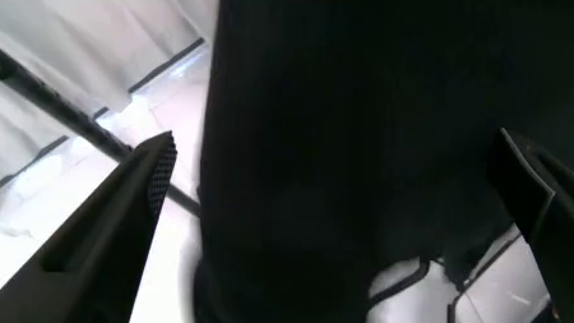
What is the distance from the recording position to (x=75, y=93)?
1.331 m

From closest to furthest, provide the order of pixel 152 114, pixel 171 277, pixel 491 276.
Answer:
pixel 491 276 → pixel 171 277 → pixel 152 114

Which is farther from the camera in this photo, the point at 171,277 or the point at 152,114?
the point at 152,114

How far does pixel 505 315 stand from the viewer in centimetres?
68.5

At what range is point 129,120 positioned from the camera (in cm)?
142.2

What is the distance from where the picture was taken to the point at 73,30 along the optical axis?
121.8 centimetres

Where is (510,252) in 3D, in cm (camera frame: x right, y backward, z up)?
(39.1, -71.1, -15.8)

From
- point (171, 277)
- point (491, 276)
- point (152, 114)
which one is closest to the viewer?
point (491, 276)

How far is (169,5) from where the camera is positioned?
4.366 feet

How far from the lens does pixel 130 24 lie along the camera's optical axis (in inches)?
51.43

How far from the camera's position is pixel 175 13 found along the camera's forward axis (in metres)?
1.361

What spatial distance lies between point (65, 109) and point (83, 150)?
37.73 inches

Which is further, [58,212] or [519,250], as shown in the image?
[58,212]

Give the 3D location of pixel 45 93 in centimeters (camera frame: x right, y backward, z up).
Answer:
(-29.0, -50.6, 8.2)

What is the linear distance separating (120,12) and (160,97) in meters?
0.300

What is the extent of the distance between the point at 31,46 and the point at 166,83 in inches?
16.36

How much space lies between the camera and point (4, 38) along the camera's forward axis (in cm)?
111.1

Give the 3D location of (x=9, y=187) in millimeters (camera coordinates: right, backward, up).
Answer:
(-922, -1406, -85)

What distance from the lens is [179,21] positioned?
1389 millimetres

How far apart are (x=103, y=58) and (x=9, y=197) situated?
0.558 meters

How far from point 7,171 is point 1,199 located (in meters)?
0.093

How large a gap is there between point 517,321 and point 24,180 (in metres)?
1.466
